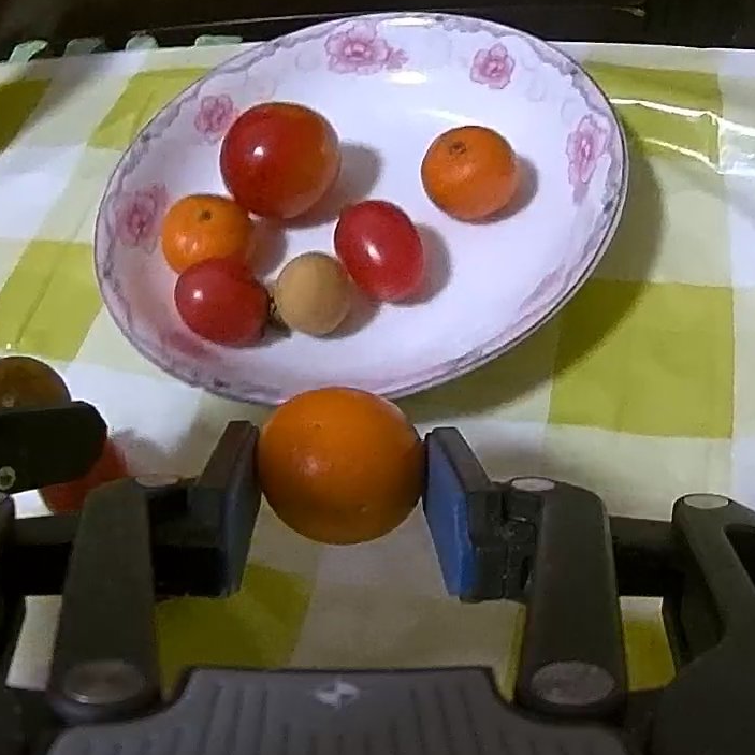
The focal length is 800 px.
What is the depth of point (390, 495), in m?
0.133
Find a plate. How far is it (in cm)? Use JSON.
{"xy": [391, 77], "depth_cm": 32.7}
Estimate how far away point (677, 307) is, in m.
0.241
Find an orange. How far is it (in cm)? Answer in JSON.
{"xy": [337, 455], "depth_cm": 13.1}
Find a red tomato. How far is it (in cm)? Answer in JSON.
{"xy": [277, 150], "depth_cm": 27.3}
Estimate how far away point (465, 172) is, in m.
0.260
